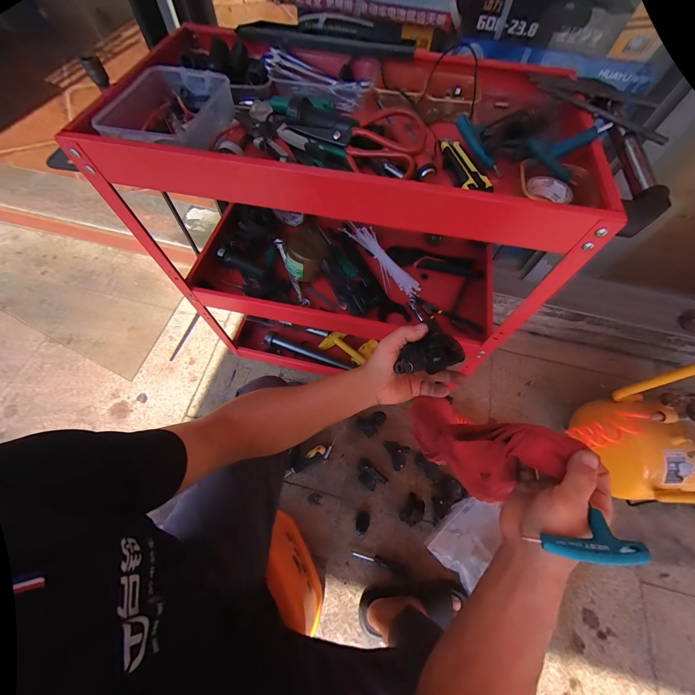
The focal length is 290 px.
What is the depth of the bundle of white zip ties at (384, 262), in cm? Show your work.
Edges: (350, 222), (415, 296)
Real size ~ 25.1 cm
Apparent size = sqrt((415 - 350)**2 + (296 - 222)**2) = 98 px
Depth = focal length * real size / apparent size = 290 * 25.1 / 98 = 74.3 cm
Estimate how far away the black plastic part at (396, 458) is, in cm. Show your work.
Edges: (396, 442), (397, 471)
Real size ~ 8.6 cm
Apparent size = sqrt((397 - 396)**2 + (471 - 442)**2) = 29 px
Depth = focal length * real size / apparent size = 290 * 8.6 / 29 = 86.0 cm
